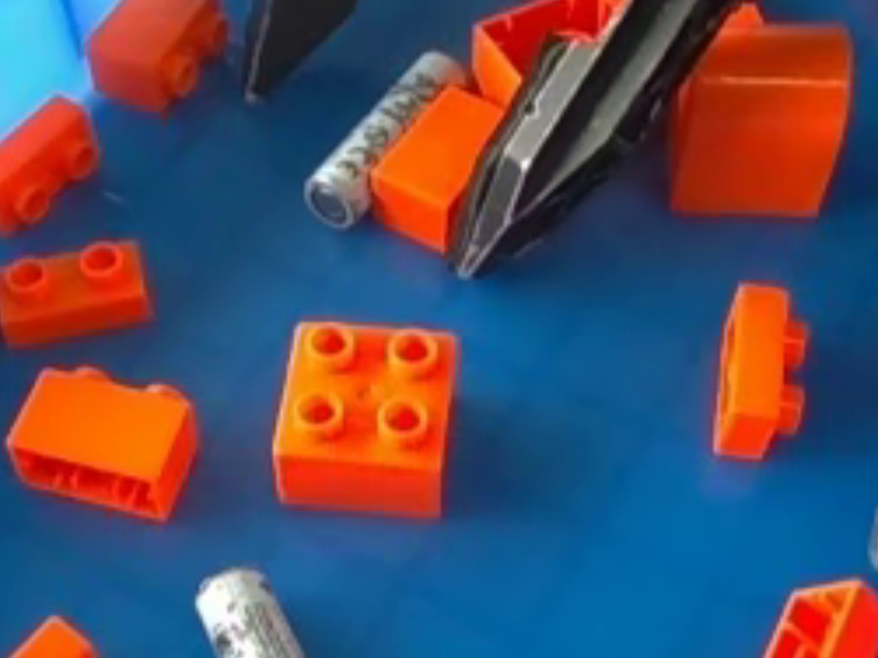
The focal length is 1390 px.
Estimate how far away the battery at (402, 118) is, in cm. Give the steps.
Actual span ≈ 4.5 cm
Endpoints: (318, 217), (453, 60)
Span in the image = sqrt((453 - 318)^2 + (217 - 60)^2) = 207 px
Distance = focal length * actual span / span in the image = 1390 * 4.5 / 207 = 30.2 cm
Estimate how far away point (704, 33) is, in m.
0.246
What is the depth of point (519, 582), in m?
0.242
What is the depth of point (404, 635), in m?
0.239
